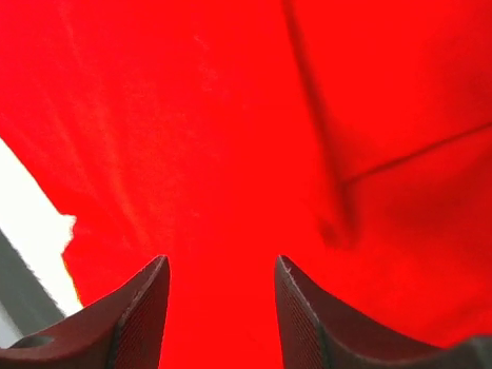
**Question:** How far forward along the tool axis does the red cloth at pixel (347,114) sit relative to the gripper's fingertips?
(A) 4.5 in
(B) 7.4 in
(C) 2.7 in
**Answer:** C

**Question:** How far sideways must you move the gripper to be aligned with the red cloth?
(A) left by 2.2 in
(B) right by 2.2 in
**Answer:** B

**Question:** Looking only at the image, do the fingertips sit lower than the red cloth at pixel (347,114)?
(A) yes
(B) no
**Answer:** A

